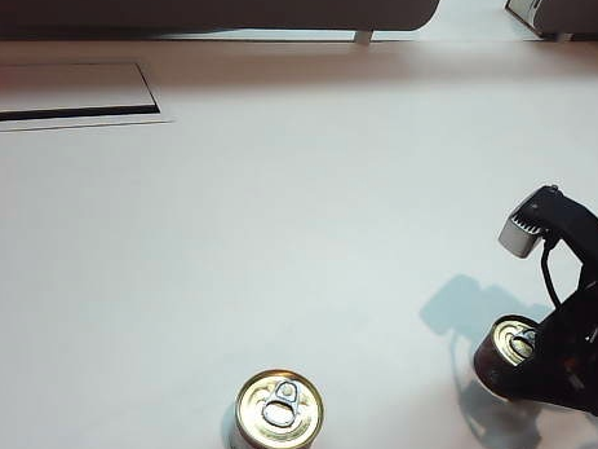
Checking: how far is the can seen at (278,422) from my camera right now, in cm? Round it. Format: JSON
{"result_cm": 35}
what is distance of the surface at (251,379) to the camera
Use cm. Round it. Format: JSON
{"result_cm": 36}
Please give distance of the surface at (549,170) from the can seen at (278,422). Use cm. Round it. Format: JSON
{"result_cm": 50}
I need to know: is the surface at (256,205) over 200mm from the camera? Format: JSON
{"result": true}
